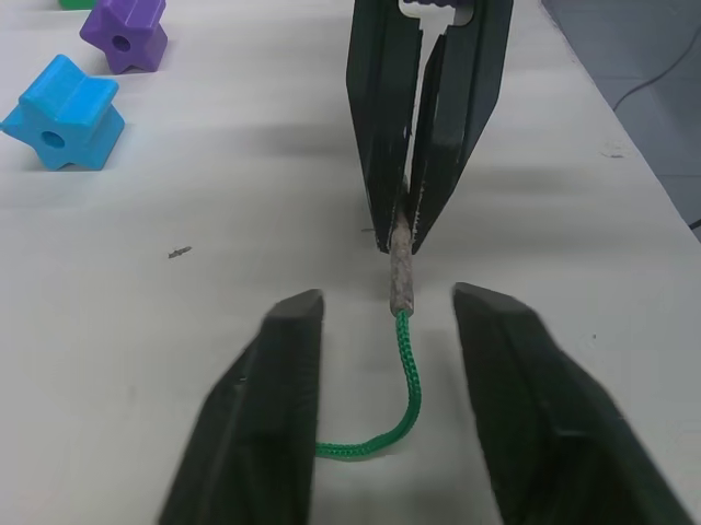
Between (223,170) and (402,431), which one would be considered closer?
(402,431)

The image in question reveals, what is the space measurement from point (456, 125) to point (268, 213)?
0.076 m

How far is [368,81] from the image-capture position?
3.80 inches

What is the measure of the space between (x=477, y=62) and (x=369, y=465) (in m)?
0.098

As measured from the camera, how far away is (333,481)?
10.1 centimetres

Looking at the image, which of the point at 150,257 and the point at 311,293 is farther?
the point at 150,257

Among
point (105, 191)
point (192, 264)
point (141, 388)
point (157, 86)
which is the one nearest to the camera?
point (141, 388)

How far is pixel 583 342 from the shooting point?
4.67 inches

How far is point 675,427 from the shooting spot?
0.105 meters

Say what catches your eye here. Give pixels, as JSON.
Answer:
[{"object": "lace", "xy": [409, 362]}]

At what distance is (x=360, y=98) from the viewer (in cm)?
9.8

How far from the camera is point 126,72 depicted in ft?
0.713

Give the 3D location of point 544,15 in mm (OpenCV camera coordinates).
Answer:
(104, -132, 228)

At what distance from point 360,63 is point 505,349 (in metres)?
0.070

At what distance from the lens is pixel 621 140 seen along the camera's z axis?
16.7 centimetres

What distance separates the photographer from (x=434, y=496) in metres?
0.097

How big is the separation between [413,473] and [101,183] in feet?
0.512

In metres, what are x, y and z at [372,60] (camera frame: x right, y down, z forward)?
(0.005, -0.045, 0.097)
